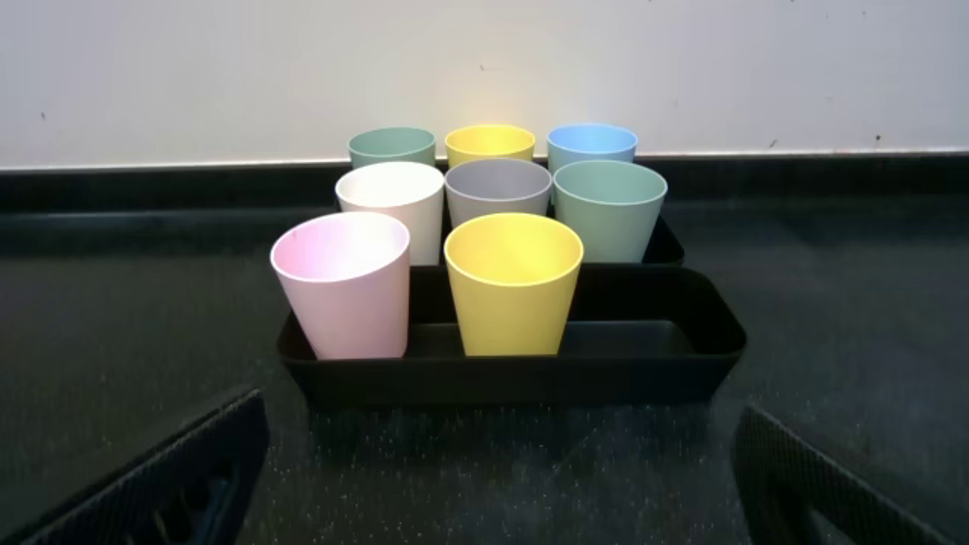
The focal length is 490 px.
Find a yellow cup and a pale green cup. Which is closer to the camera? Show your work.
Yellow cup: at (512, 252), depth ≈ 29.6 cm
Pale green cup: at (610, 191), depth ≈ 35.8 cm
Depths: 29.6 < 35.8
Closer to the camera: yellow cup
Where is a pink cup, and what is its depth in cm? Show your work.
Pixel: (341, 255)
Edge pixels: (339, 214), (339, 358)
Span in the image = 358 − 214 = 144 px
Real span ≈ 8.1 cm
Distance = focal length × real span ÷ span in the image = 490 × 8.1 ÷ 144 = 27.6 cm
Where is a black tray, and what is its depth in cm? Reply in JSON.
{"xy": [654, 341], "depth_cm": 32.4}
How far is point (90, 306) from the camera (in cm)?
36.9
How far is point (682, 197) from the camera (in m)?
0.49
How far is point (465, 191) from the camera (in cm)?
36.7
